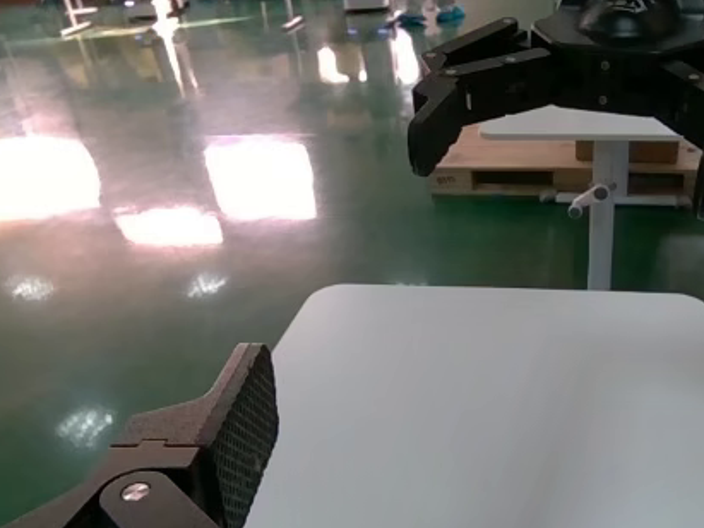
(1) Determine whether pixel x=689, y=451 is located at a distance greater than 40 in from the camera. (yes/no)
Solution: No
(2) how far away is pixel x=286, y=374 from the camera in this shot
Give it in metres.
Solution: 0.795 m
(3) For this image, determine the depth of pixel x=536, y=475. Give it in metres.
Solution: 0.648 m
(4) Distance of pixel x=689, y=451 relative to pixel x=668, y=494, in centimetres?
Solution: 6.1 cm
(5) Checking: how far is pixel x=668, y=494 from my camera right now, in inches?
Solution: 24.1 in
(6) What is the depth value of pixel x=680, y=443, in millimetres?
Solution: 662 mm
